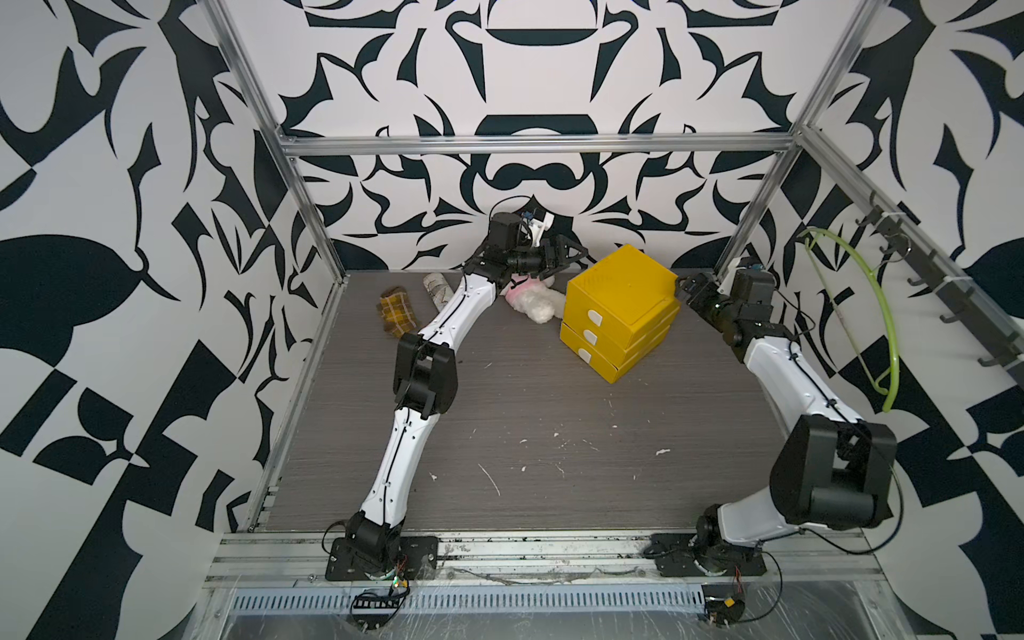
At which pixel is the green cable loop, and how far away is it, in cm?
(892, 390), 67.5 cm
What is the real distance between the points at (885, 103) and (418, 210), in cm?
101.1
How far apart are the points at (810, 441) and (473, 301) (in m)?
0.511
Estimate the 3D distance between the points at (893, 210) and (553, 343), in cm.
71.2
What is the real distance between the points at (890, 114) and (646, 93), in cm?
43.3
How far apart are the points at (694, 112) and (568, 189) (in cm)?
32.9
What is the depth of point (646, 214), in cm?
112.8
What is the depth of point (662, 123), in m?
0.925
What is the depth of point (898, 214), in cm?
69.6
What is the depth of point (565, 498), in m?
0.833
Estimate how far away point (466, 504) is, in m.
0.822
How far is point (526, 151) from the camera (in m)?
0.982
